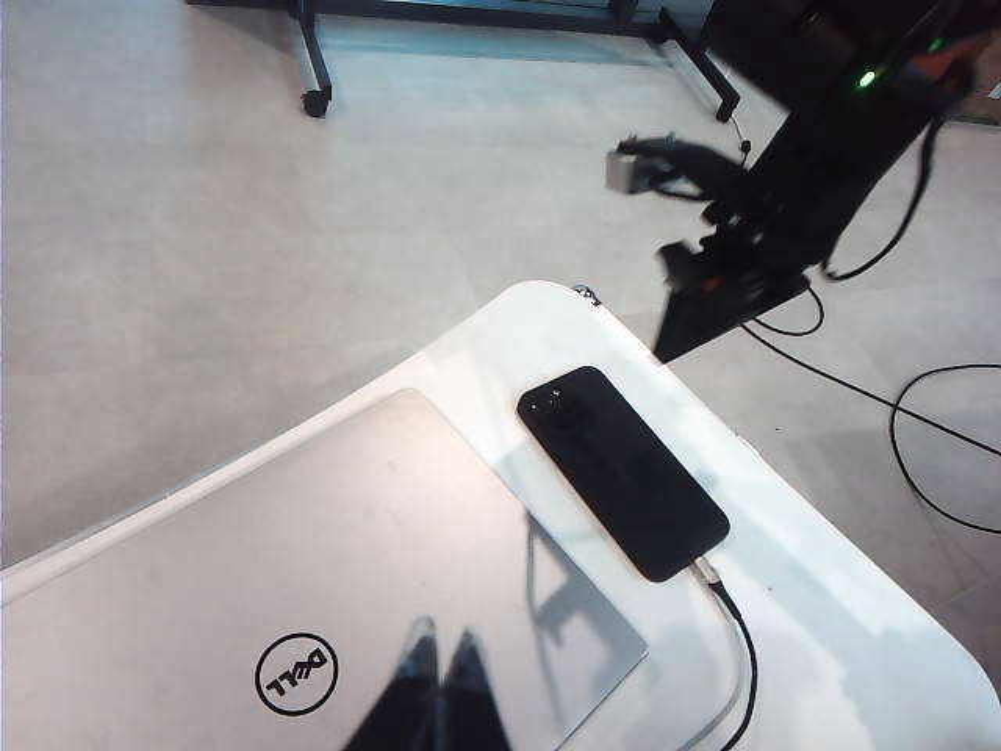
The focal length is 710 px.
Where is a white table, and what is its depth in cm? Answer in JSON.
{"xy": [876, 625], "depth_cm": 48.1}
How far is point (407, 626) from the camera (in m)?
0.387
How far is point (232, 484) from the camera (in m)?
0.411
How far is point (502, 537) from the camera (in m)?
0.433
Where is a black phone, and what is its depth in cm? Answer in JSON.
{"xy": [626, 470], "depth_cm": 49.6}
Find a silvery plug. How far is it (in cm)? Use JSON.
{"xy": [713, 570], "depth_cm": 47.2}
